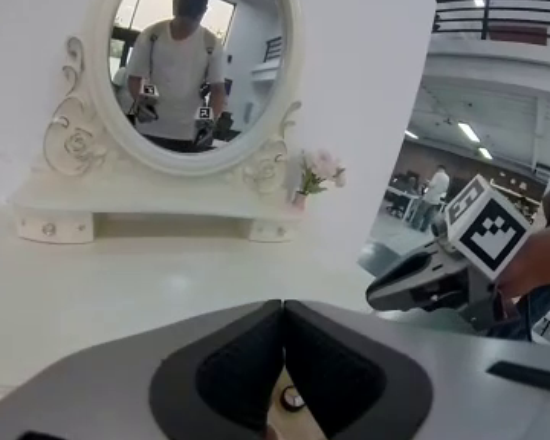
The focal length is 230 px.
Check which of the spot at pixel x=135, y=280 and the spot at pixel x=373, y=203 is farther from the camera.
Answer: spot at pixel x=373, y=203
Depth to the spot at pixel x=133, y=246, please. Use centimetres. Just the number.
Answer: 46.3
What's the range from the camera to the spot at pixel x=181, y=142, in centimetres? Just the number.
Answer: 54.6
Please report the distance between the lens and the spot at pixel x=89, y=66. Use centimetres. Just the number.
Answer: 33.9
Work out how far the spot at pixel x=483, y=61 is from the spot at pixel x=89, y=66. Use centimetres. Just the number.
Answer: 346.5
